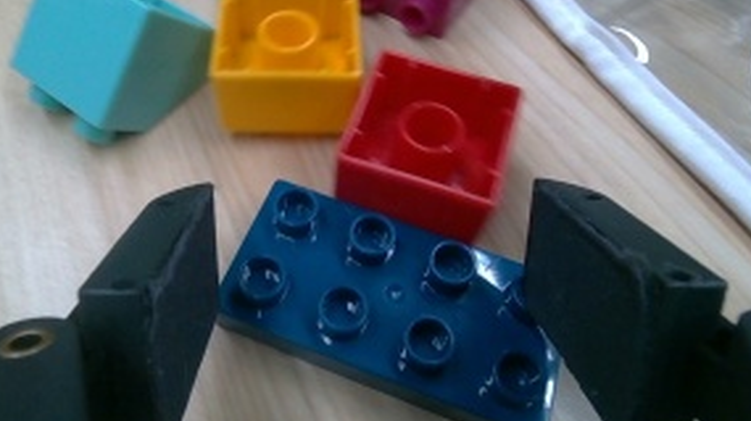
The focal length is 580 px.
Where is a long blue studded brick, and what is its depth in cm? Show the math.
Pixel: (370, 296)
Opposite edges: (244, 243), (556, 370)
Apparent span = √((556 - 244)² + (370 - 243)²) = 337 px
Actual span ≈ 6.3 cm
Distance = focal length · actual span / apparent span = 580 · 6.3 / 337 = 10.8 cm
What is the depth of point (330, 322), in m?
0.104
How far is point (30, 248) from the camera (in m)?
0.122
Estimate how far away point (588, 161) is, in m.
0.139
